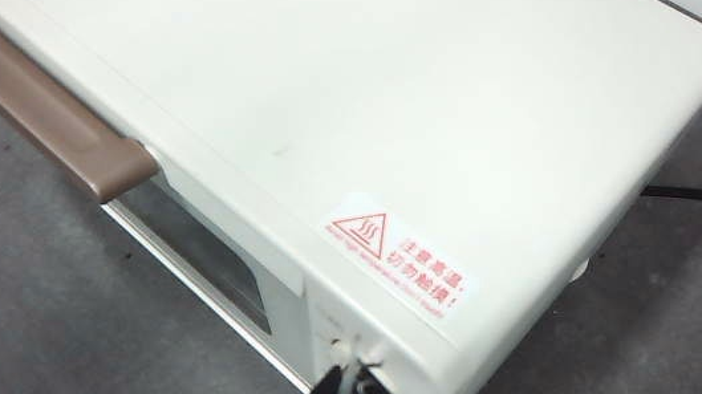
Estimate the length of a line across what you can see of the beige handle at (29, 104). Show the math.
Real span ≈ 2.4 cm
Endpoints: (14, 122), (52, 79)
Apparent span = √((52 − 14)² + (122 − 79)²) = 57 px
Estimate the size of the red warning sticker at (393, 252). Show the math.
Real span ≈ 5.1 cm
Endpoints: (338, 208), (459, 305)
Apparent span = √((459 − 338)² + (305 − 208)²) = 155 px
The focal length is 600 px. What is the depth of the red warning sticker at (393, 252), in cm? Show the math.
Distance from the camera = focal length × real span ÷ apparent span = 600 × 5.1 ÷ 155 = 19.7 cm
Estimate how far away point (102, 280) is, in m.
0.412
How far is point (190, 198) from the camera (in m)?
0.228
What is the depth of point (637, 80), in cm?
23.6
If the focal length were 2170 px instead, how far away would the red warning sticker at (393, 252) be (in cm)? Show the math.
Distance from the camera = focal length × real span ÷ apparent span = 2170 × 5.1 ÷ 155 = 71.4 cm
